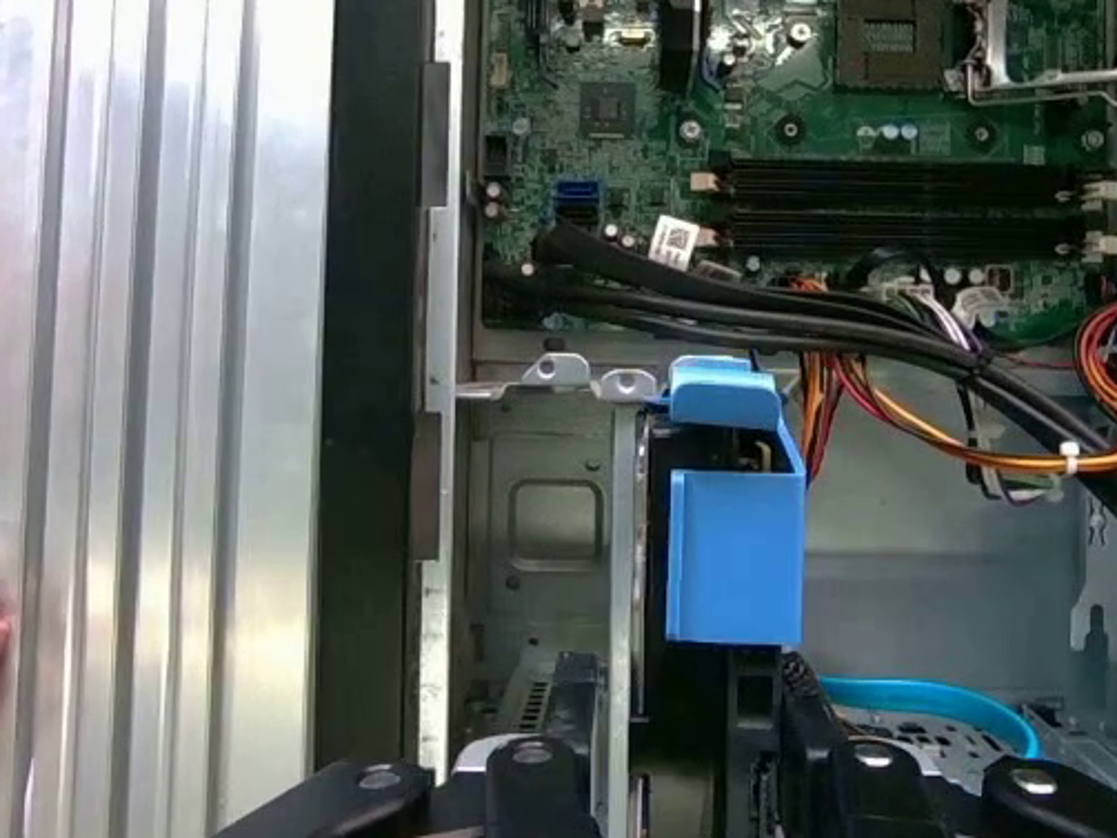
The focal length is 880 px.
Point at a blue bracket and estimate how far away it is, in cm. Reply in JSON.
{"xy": [738, 521], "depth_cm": 12.7}
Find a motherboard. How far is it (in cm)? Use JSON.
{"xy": [731, 18], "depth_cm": 34.4}
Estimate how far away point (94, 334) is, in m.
0.36
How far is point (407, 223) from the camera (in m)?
0.18
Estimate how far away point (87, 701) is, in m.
0.35
